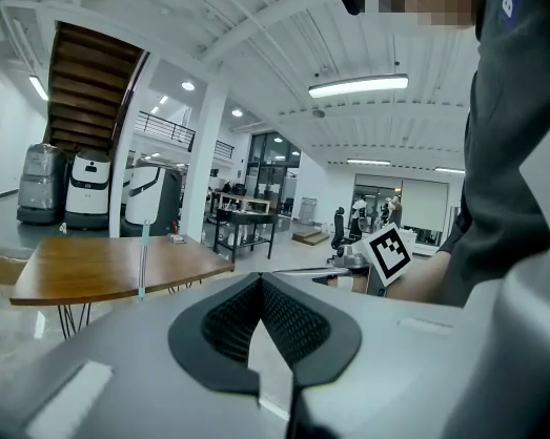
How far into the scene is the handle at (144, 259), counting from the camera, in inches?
18.3 inches
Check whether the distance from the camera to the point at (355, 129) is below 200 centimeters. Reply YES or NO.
NO
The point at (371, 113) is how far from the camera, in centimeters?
199.1 centimeters
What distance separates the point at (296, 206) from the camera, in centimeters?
552.1 centimeters
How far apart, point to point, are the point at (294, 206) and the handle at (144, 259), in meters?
5.231 meters
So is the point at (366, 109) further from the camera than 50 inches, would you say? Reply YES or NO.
YES
